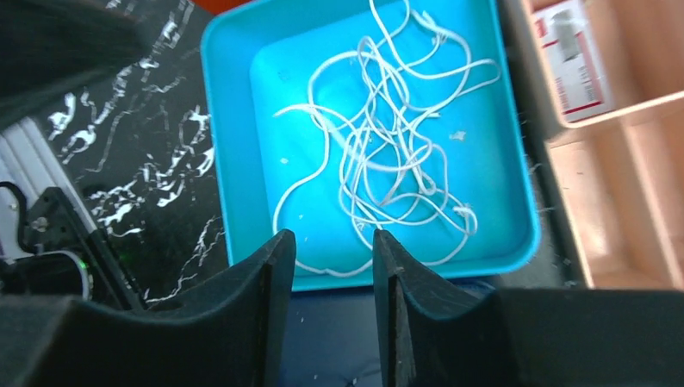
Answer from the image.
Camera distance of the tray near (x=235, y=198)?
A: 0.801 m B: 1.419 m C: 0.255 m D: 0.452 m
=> C
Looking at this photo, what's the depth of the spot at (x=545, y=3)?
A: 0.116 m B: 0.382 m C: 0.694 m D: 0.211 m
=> D
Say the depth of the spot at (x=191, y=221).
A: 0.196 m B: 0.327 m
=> B
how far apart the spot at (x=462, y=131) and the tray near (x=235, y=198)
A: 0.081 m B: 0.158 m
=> B
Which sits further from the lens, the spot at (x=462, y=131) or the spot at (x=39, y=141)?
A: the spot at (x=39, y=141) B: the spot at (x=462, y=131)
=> A
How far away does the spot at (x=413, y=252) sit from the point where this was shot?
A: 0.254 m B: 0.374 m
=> A
